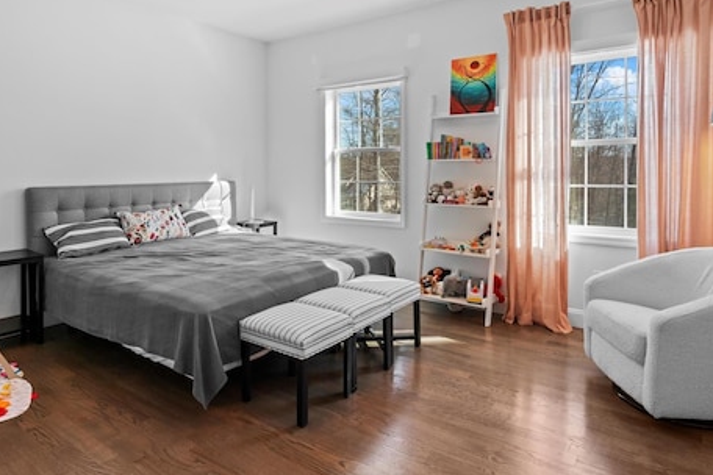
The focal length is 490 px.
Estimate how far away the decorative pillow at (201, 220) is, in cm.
453.5
